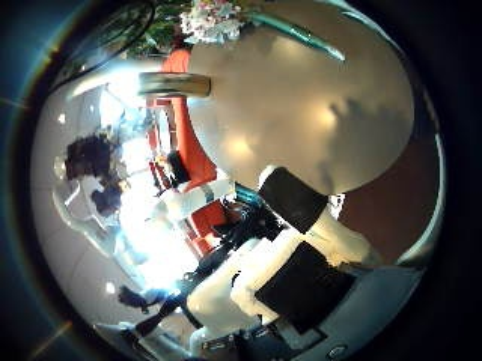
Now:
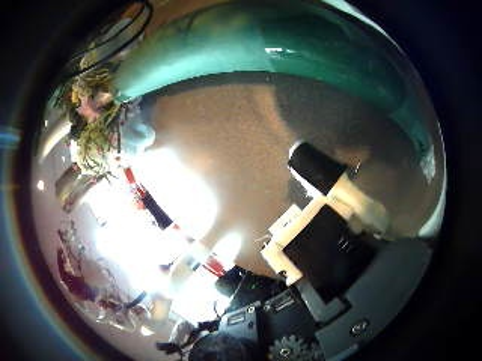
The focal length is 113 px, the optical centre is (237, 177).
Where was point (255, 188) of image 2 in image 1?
[293, 92]
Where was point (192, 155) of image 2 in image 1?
[268, 82]
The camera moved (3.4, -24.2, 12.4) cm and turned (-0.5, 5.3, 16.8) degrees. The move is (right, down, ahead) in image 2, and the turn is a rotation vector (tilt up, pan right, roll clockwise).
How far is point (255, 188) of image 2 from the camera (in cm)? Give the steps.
In image 1: (293, 92)
Lens distortion: too large to triangulate
Depth ≈ 9.4 cm
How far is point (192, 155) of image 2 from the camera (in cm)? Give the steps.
In image 1: (268, 82)
Lens distortion: too large to triangulate
Depth ≈ 11.5 cm
